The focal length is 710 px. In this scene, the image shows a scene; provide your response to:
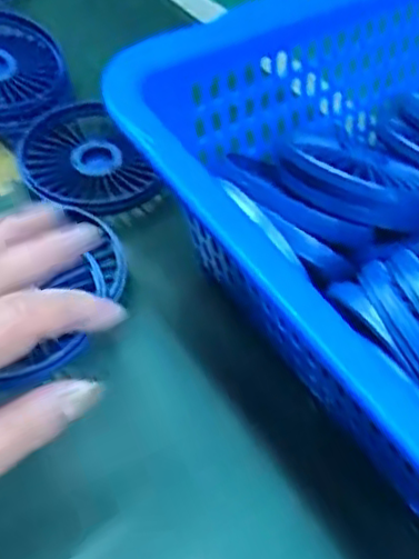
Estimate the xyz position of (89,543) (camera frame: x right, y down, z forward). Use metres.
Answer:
(-0.053, 0.118, 0.318)

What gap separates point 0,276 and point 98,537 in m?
0.129

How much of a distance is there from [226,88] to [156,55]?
43mm

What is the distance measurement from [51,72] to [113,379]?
8.62 inches

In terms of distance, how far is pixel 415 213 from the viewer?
36.7 cm

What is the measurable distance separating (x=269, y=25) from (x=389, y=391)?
0.642 ft

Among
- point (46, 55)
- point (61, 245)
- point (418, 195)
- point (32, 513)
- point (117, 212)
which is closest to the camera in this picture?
point (61, 245)

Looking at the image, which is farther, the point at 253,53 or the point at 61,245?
the point at 253,53

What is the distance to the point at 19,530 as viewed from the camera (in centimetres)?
32.2

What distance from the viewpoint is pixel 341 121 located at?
43.2 centimetres

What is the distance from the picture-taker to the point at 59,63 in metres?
0.476

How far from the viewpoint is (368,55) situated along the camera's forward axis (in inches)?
16.34

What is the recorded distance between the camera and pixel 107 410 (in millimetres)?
355

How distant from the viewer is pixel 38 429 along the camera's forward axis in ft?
0.874

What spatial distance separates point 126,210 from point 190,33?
0.367 feet

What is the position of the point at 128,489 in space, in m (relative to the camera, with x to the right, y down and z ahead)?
(-0.038, 0.099, 0.334)

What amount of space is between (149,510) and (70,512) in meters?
0.036

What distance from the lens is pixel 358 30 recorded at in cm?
40.0

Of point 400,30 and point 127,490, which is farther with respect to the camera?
point 400,30

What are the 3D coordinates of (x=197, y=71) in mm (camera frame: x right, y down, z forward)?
(-5, -100, 349)

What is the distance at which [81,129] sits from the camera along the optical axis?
46.9 cm

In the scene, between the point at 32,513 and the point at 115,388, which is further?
the point at 115,388

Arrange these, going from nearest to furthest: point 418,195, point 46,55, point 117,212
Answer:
1. point 418,195
2. point 117,212
3. point 46,55
